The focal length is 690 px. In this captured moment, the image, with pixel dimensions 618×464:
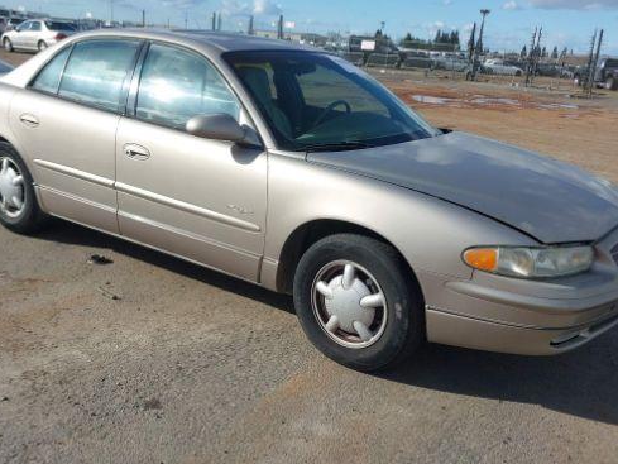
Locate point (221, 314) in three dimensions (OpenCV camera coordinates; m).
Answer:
(-0.51, 0.48, 4.05)

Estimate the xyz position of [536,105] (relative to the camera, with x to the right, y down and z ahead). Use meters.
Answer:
(7.06, -3.92, 21.33)

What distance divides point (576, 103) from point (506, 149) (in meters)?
22.2

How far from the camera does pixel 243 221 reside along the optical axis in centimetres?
373

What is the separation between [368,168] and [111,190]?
69.0 inches

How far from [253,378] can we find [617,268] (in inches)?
72.3

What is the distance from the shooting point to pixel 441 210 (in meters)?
3.13

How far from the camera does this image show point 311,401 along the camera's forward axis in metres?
3.18

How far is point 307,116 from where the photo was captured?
4041 mm

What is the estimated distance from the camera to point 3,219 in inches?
205

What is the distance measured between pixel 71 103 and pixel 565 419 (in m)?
3.53

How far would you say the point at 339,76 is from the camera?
15.1 ft

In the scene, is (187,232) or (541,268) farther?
(187,232)

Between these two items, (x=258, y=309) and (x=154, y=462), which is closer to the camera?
(x=154, y=462)

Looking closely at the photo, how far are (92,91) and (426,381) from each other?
9.17 ft

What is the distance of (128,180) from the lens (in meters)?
4.20

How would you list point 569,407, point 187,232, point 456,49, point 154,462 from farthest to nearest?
point 456,49 → point 187,232 → point 569,407 → point 154,462

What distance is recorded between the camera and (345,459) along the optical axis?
2762 mm

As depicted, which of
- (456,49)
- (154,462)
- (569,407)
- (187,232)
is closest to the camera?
(154,462)

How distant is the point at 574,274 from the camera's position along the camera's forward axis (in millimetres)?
3120

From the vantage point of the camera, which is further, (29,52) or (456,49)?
(456,49)

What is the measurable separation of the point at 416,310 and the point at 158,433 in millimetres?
1277

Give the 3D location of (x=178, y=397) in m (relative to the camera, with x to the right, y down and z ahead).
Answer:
(-0.59, 0.76, 3.13)
